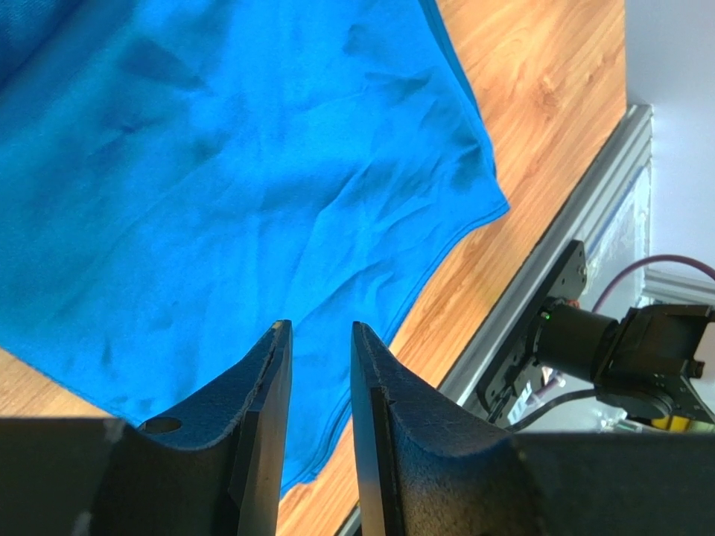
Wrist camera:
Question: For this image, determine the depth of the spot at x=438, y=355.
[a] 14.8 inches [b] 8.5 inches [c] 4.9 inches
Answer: a

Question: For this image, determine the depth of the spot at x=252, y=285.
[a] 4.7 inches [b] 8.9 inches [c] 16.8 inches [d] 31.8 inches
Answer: b

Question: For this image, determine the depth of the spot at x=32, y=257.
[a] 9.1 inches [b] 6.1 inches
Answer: b

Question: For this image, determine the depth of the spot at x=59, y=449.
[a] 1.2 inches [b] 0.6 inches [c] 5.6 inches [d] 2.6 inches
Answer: a

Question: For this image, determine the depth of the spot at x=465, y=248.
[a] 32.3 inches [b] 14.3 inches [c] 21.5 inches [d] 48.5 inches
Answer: b

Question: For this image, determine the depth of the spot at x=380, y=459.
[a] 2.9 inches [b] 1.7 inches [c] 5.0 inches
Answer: a

